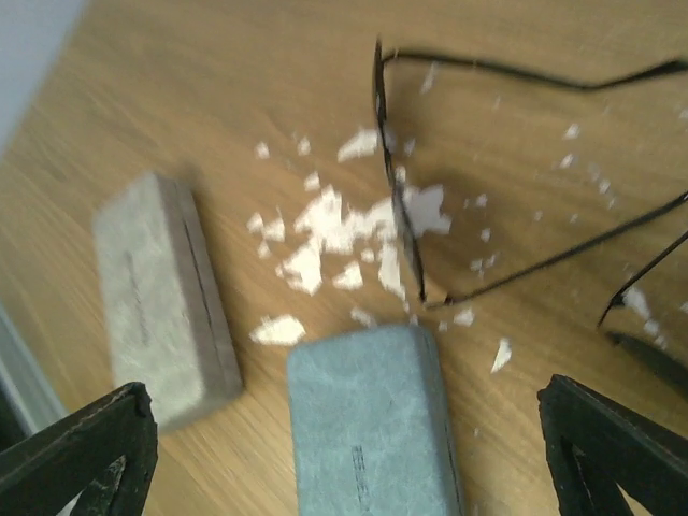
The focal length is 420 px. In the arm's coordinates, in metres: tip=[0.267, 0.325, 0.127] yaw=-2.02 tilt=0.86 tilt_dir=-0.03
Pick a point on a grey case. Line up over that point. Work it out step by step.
Grey case: at (371, 430)
Going straight down, the gripper lands at: (443, 398)
Offset right in the picture ≈ -0.028 m
Offset up in the picture ≈ -0.013 m
Picture right, in the arm's axes = (cos(yaw), sin(yaw)) = (cos(-2.02), sin(-2.02)) = (-0.434, -0.901)
Picture up, in the arm's axes = (-sin(yaw), cos(yaw)) = (0.901, -0.434)
Move = offset right × picture right + offset up × picture up = -0.028 × (-0.434, -0.901) + (-0.013) × (0.901, -0.434) = (0.000, 0.031) m
Target = tip + move = (0.267, 0.325) + (0.000, 0.031) = (0.267, 0.356) m
Length of the move = √(0.000² + 0.031²) = 0.031 m
Lined up to begin with (within 0.02 m)? 0.031 ≥ 0.02, so no
